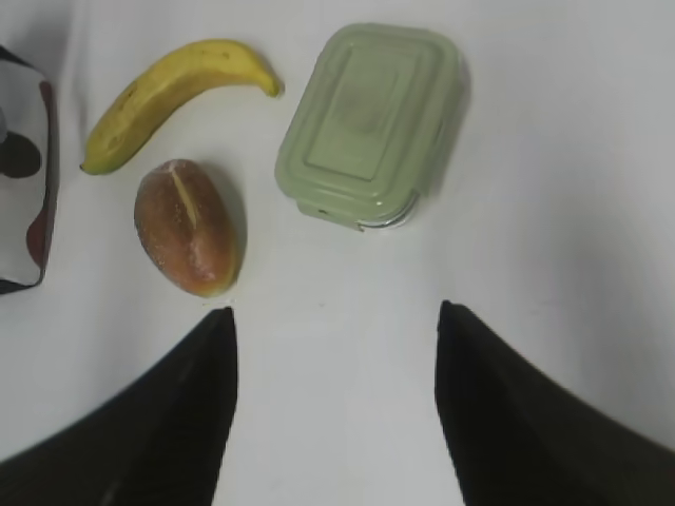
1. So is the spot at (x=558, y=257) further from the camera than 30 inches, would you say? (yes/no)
No
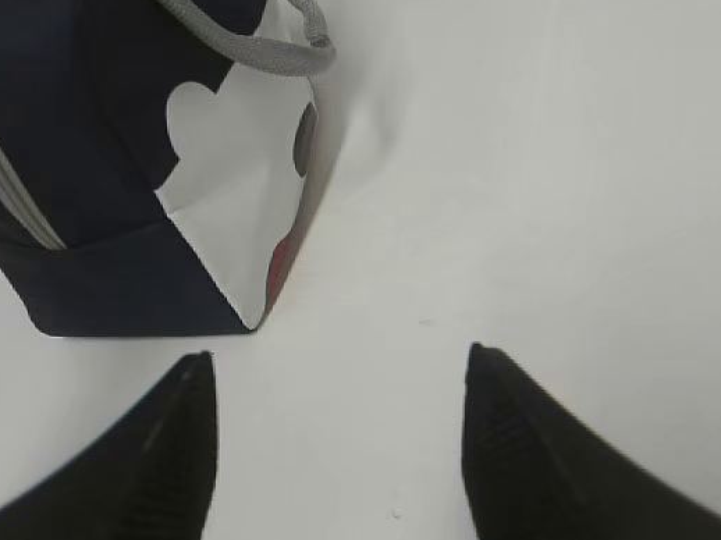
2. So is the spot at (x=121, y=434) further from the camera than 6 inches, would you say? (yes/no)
No
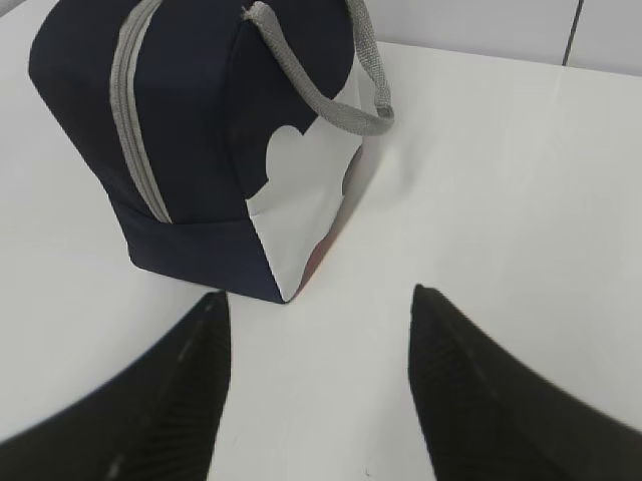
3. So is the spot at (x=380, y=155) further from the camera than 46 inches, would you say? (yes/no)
No
